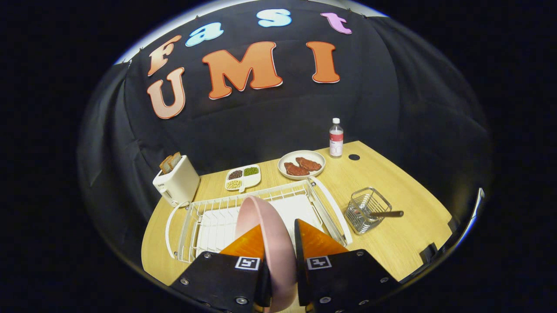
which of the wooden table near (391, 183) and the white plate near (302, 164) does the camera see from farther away white plate
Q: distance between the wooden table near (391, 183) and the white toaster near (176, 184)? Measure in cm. 75.5
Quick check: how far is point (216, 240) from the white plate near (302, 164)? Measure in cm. 44.8
